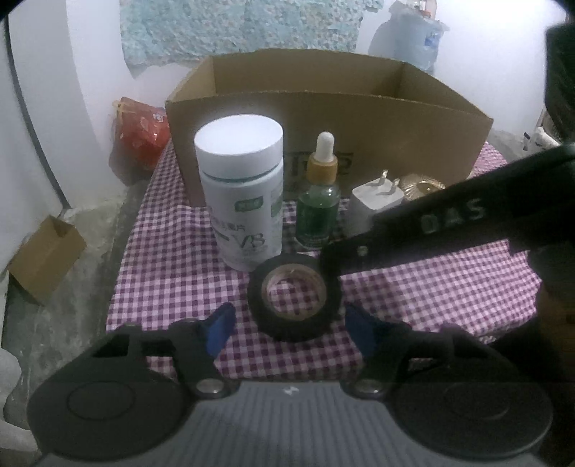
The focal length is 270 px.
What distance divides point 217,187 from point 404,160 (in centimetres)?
19.4

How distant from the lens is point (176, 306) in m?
0.195

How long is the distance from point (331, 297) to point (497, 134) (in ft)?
8.638

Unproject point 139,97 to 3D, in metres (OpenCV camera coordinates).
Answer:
(-0.865, -0.862, 1.178)

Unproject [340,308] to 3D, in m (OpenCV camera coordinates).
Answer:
(0.039, 0.047, 0.201)

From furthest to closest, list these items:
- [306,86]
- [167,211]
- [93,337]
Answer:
1. [93,337]
2. [306,86]
3. [167,211]

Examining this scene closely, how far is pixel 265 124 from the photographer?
15.4 centimetres

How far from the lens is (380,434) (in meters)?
0.042

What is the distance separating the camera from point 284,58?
32.9cm

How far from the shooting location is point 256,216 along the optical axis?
0.170 m

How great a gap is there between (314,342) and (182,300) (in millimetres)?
108

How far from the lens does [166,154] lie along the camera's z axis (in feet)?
1.090

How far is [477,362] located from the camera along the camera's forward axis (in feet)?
0.197

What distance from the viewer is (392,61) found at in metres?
0.338

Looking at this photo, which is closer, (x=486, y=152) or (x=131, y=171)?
(x=486, y=152)

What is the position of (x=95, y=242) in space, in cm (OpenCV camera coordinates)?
(-71.3, -1.8, 78.4)

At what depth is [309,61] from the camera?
1.104 ft

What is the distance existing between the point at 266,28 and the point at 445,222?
1.483 m

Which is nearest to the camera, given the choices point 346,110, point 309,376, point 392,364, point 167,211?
point 392,364

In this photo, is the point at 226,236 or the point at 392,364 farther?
the point at 226,236

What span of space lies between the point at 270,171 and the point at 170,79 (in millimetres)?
1488

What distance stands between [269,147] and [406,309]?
0.163 metres

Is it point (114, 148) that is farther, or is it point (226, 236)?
point (114, 148)
